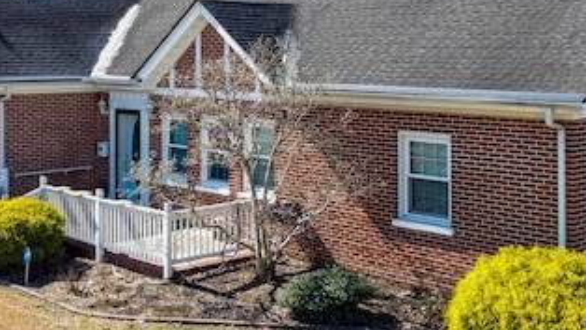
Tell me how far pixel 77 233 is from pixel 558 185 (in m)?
8.53

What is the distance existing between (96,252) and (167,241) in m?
2.11

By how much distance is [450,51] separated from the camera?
13.8m

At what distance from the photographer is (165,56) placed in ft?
57.0

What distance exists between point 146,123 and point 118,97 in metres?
1.34

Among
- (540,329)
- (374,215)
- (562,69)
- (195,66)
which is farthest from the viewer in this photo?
(195,66)

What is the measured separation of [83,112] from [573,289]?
1273 centimetres

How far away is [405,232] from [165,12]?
404 inches

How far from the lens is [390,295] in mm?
13599

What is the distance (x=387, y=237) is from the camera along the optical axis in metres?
14.2

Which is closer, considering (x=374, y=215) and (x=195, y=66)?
(x=374, y=215)

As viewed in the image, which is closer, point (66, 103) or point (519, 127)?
point (519, 127)

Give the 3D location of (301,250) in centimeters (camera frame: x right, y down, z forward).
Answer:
(14, 147, 1554)

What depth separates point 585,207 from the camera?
40.2ft

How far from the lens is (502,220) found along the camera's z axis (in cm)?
1274

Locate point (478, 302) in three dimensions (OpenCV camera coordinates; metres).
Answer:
(2.13, 1.58, 10.37)

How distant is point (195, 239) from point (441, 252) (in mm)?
4182

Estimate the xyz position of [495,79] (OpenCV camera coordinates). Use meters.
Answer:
(2.80, -1.19, 12.52)

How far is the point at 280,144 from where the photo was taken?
14279 mm

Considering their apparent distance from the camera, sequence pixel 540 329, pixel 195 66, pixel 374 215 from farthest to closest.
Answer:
pixel 195 66 > pixel 374 215 > pixel 540 329

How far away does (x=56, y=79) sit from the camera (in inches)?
759

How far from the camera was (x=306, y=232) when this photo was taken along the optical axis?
15460 mm

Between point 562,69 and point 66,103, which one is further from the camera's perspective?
point 66,103
